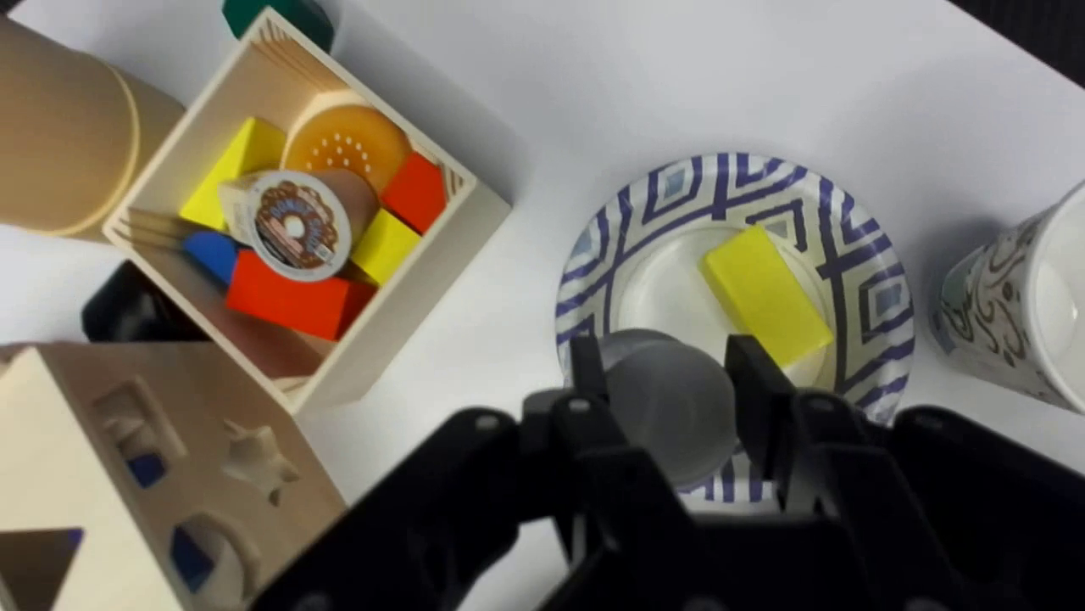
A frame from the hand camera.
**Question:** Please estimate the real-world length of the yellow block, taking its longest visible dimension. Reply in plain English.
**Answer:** From one end to the other, the yellow block is roughly 5.9 cm.

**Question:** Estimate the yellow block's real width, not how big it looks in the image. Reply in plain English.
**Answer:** The physical width of the yellow block comes out to 3.1 cm.

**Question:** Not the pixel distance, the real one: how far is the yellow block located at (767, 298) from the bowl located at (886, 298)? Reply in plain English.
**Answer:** Between the yellow block and the bowl, the distance is 4.7 cm.

